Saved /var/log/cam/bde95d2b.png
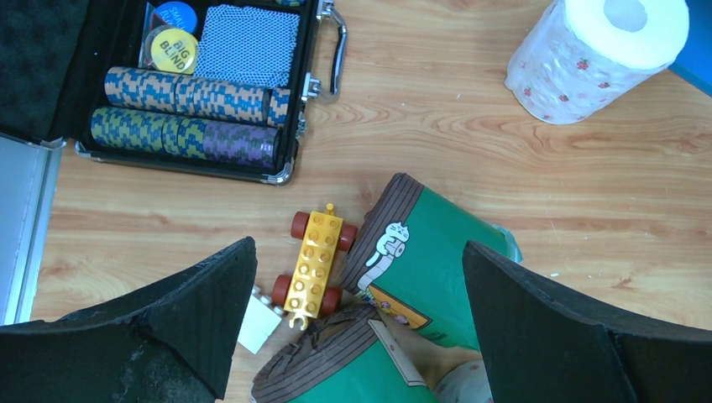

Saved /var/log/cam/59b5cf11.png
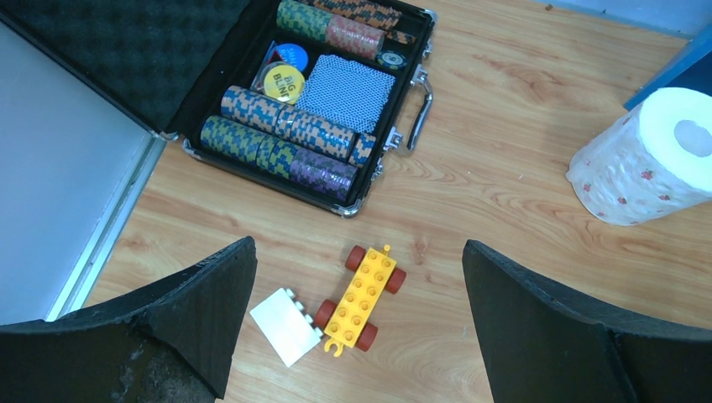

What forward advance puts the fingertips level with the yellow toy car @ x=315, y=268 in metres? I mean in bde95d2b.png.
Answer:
Approximately 0.086m.
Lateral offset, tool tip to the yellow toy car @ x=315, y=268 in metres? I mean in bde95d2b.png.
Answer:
0.043m to the left.
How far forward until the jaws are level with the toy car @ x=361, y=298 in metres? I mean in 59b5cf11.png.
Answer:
Approximately 0.074m.
